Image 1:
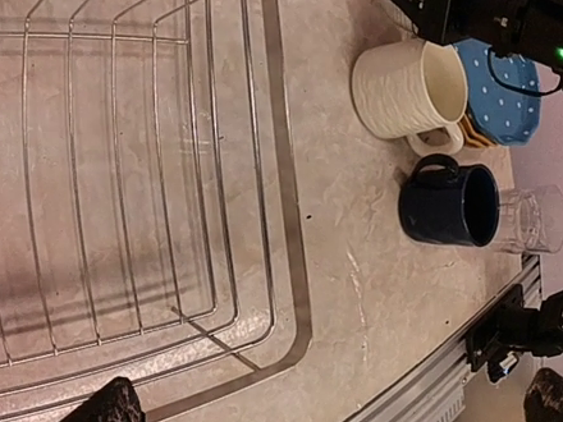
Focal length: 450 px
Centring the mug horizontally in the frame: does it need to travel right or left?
left
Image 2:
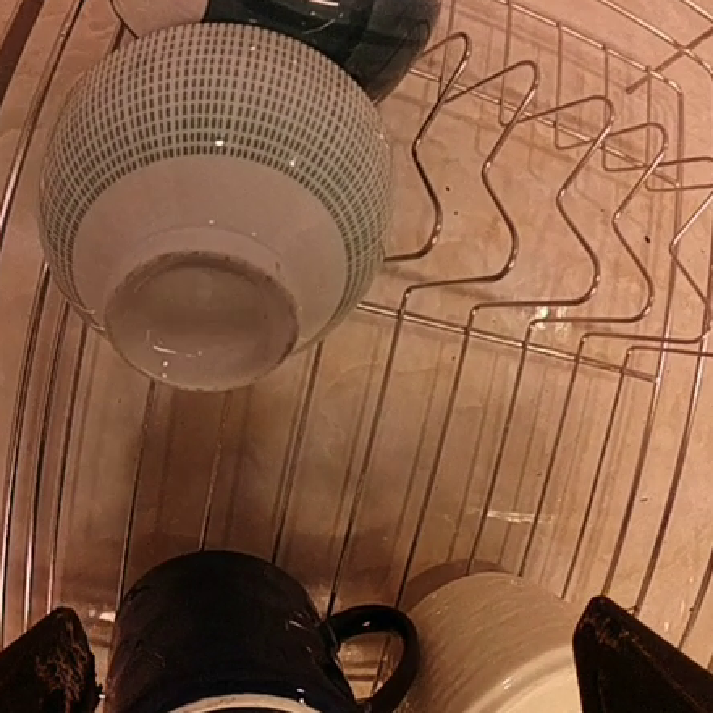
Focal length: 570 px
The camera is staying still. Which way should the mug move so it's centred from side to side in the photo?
right
